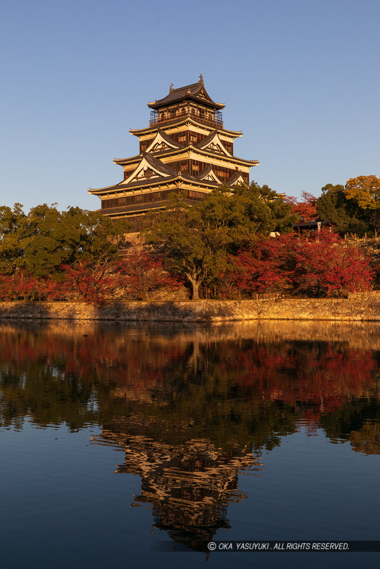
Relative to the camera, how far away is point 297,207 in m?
75.1

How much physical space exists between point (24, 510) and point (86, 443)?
9.50 ft

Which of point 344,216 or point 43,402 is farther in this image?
point 344,216

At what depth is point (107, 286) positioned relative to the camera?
49.1m

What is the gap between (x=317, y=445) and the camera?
9.06 m

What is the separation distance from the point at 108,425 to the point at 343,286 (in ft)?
118

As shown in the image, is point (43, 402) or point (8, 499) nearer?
point (8, 499)

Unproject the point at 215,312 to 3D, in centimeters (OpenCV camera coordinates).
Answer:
(197, 221, 4075)

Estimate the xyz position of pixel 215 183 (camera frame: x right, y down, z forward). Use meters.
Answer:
(2.91, -11.55, 58.91)

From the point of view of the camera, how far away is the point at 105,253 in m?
51.5

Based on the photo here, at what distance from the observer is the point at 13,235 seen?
52.7 meters

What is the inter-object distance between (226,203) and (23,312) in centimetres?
2297

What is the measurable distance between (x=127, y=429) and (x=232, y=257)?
3444 cm

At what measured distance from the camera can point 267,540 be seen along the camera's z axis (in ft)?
18.3

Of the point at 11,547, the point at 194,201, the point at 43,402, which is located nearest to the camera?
the point at 11,547

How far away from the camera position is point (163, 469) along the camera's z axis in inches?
304

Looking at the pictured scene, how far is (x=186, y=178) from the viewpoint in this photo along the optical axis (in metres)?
54.8

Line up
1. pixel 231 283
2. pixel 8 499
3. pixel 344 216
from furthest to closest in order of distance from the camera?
pixel 344 216 → pixel 231 283 → pixel 8 499

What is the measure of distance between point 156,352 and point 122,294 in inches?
1180

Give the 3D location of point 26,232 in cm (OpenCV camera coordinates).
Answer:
(-1703, -541, 5391)

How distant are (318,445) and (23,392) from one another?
821 cm

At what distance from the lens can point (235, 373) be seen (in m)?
16.4

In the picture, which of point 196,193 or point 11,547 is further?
point 196,193
